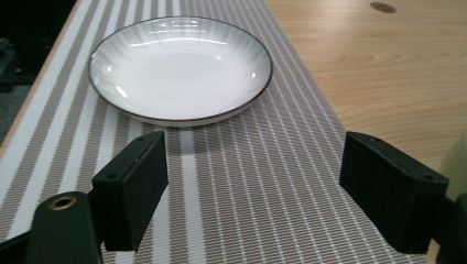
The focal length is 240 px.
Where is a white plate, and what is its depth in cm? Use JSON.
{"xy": [181, 68], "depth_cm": 27.3}
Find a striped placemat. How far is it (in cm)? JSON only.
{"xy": [257, 206], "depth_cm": 18.1}
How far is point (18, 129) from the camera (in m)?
0.206
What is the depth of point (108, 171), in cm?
6.4
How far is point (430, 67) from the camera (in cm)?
33.4
